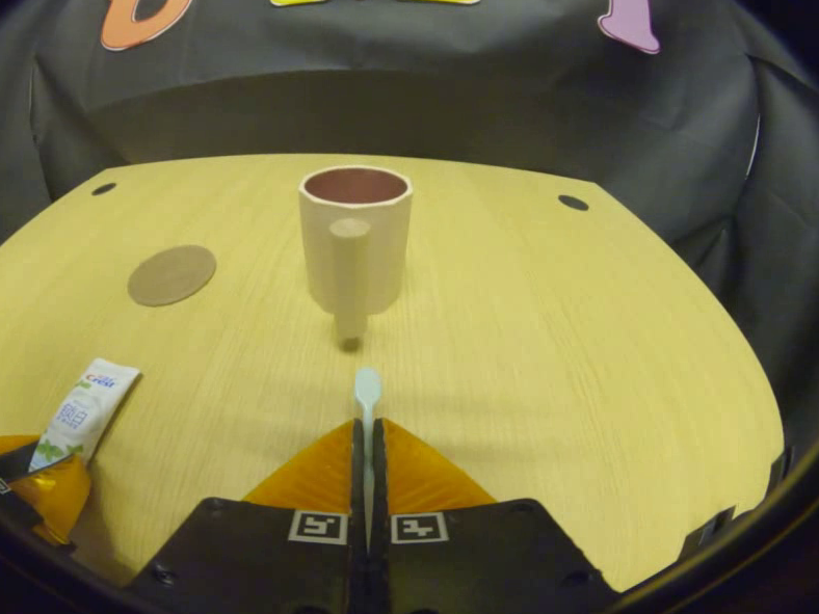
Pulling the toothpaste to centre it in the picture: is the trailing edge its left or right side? Left.
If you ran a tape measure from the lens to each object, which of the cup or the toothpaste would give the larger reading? The cup.
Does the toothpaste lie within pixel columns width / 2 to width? No.
